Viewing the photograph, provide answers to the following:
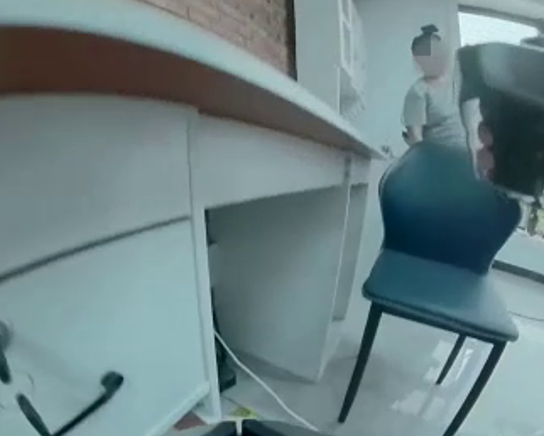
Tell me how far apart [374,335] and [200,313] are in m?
0.552

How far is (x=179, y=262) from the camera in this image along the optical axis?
19.5cm

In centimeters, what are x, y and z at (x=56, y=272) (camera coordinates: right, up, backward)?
(-11.5, -2.2, -10.6)

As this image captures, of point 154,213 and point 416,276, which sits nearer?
point 154,213

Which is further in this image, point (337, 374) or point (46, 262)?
point (337, 374)

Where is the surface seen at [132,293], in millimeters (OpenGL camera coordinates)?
(-96, -48, -153)

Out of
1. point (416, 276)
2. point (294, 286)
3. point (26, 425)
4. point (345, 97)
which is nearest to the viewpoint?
point (26, 425)

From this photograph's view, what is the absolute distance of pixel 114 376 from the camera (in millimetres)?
132

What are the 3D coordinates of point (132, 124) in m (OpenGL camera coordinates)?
(-0.082, 0.062, -0.147)

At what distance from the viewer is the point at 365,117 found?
91.66 inches

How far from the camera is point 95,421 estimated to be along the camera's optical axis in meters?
0.116

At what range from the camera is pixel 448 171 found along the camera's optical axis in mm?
803

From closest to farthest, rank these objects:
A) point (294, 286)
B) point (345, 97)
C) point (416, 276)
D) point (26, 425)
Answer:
1. point (26, 425)
2. point (416, 276)
3. point (294, 286)
4. point (345, 97)

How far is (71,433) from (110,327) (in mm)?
87

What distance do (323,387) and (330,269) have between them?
42.6 centimetres

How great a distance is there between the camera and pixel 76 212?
4.65 inches

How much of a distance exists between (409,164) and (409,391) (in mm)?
774

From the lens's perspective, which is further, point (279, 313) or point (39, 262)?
point (279, 313)

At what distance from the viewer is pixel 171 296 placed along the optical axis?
0.188m

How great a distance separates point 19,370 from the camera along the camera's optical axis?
0.079 m

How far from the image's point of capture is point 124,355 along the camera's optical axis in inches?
5.69

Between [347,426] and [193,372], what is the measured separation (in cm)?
68.5

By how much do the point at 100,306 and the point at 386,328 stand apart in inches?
47.62
